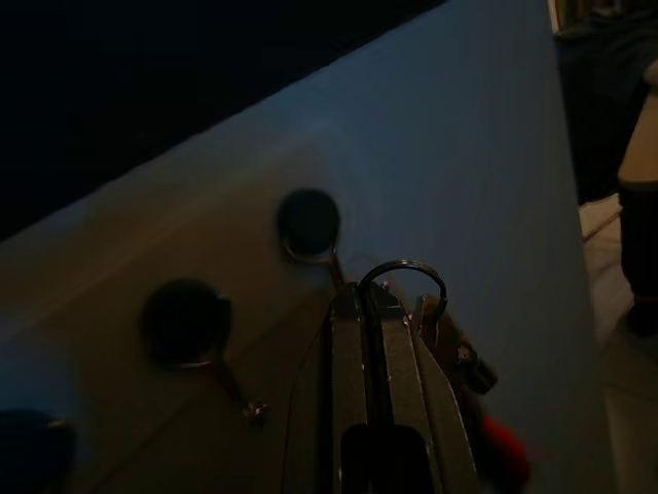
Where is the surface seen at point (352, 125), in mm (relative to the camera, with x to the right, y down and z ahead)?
(9, -43, 145)

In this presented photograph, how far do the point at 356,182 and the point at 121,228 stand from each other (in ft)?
0.251

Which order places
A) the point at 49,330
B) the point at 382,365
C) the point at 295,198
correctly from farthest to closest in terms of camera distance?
the point at 295,198 > the point at 49,330 > the point at 382,365

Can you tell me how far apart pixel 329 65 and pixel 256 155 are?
4.3 cm

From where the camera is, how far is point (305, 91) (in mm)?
135

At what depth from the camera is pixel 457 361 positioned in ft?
0.361

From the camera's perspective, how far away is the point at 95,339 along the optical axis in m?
0.102

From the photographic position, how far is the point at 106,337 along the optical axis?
104 millimetres

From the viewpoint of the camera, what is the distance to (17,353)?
95 mm

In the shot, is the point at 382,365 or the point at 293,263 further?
the point at 293,263

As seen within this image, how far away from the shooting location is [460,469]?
0.062 m

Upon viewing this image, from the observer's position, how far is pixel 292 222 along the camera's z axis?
0.128 metres

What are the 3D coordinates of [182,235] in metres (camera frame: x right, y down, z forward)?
(-0.040, -0.004, 0.113)

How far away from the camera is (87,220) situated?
102 mm

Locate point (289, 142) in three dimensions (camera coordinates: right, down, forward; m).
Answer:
(-0.012, -0.033, 0.131)

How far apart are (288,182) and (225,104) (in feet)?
0.096

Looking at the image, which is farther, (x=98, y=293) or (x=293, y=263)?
(x=293, y=263)

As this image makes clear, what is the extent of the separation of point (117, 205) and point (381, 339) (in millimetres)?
74

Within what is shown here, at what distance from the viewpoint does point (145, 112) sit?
0.110 meters

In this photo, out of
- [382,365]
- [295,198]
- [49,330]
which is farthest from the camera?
[295,198]

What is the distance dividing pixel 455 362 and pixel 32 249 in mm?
108

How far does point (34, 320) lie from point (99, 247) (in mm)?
22

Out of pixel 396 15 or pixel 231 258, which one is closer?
pixel 231 258
